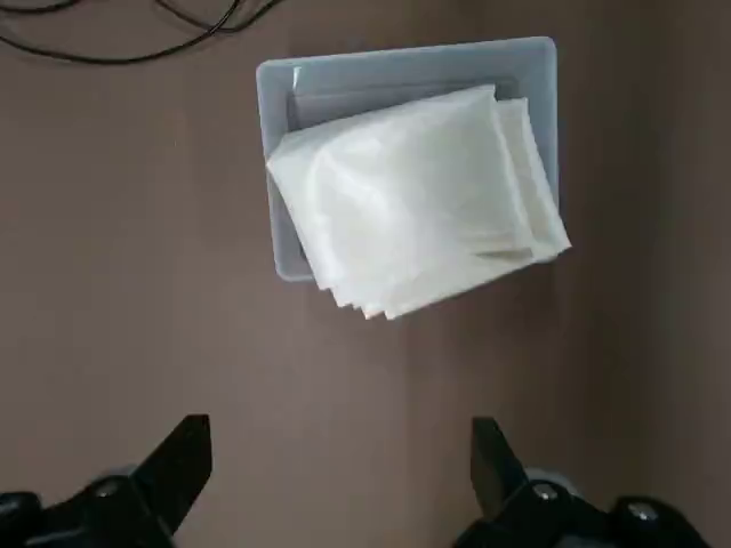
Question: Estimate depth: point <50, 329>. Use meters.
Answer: The range from the camera to point <50, 329> is 0.634 m.

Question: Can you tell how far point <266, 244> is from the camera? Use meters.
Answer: Point <266, 244> appears at a camera distance of 0.607 m.

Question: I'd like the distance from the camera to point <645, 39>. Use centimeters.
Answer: In camera coordinates, point <645, 39> has a depth of 55.5 cm.

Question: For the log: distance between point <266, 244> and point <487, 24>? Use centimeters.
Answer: The straight-line distance between point <266, 244> and point <487, 24> is 40.5 cm.

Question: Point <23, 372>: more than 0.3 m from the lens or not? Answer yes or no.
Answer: yes

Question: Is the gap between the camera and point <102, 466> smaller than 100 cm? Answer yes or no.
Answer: yes

